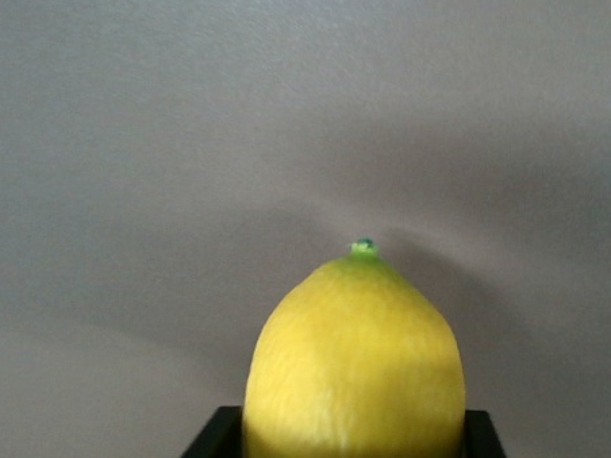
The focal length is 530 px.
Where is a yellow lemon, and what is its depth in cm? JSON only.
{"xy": [356, 401], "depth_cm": 12.3}
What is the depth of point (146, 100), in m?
0.190
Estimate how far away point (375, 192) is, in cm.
19.6
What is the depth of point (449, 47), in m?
0.180
